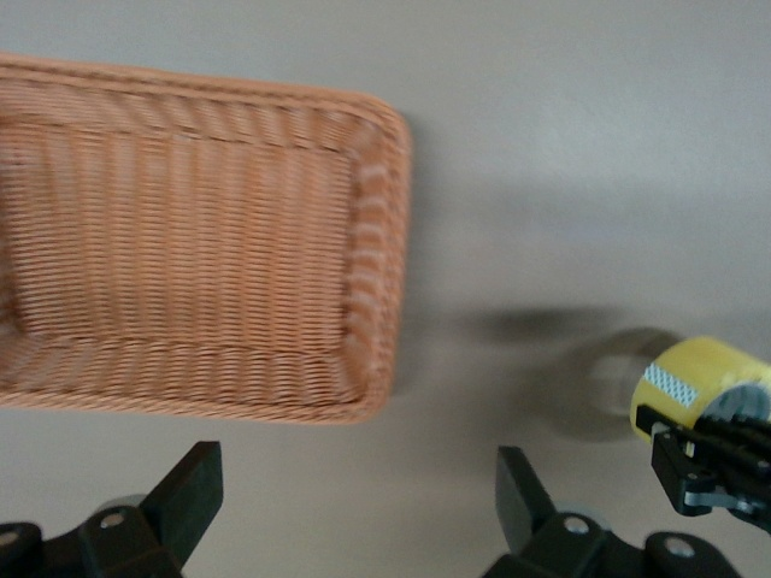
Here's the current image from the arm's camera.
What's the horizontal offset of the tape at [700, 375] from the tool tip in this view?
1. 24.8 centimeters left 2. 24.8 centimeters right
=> 2
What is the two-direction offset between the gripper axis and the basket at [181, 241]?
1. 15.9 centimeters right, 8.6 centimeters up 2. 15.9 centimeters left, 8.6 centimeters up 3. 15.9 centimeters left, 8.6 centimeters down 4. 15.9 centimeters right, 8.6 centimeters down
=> 2
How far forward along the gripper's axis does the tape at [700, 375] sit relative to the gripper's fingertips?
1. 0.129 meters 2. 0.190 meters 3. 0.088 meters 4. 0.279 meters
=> 2
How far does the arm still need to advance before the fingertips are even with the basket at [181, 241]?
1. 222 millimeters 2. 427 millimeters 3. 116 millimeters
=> 1
